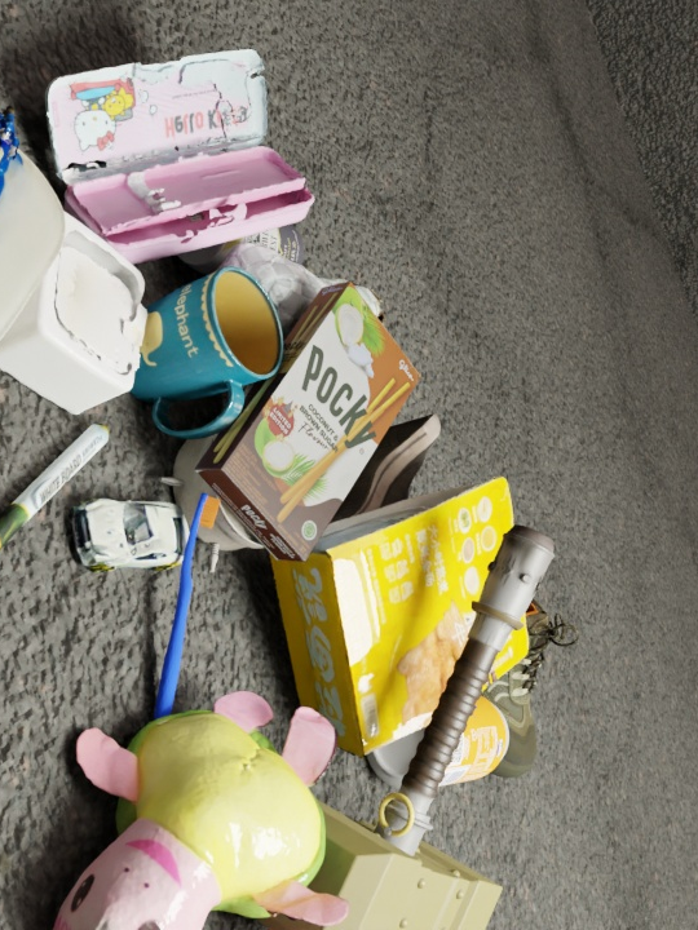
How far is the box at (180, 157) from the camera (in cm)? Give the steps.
Edge pixels: (56, 172), (268, 124)
True size parallel to the image plane ≈ 16.3 cm
Size in pixels = sqrt((268 - 56)^2 + (172 - 124)^2) = 217 px
Focal length ≈ 1190 px
Distance = focal length * true size / size in pixels = 1190 * 16.3 / 217 = 89.4 cm
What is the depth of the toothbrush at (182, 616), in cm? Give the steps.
Edge pixels: (207, 494), (158, 719)
True size parallel to the image plane ≈ 15.7 cm
Size in pixels = sqrt((207 - 158)^2 + (719 - 494)^2) = 230 px
Distance = focal length * true size / size in pixels = 1190 * 15.7 / 230 = 81.2 cm
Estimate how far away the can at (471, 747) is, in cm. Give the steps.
Edge pixels: (384, 782), (506, 723)
True size parallel to the image plane ≈ 11.8 cm
Size in pixels = sqrt((506 - 384)^2 + (782 - 723)^2) = 136 px
Distance = focal length * true size / size in pixels = 1190 * 11.8 / 136 = 103.2 cm
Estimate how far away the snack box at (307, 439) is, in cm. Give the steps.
Edge pixels: (383, 323), (241, 525)
True size parallel to the image plane ≈ 18.2 cm
Size in pixels = sqrt((383 - 241)^2 + (525 - 323)^2) = 247 px
Distance = focal length * true size / size in pixels = 1190 * 18.2 / 247 = 87.7 cm
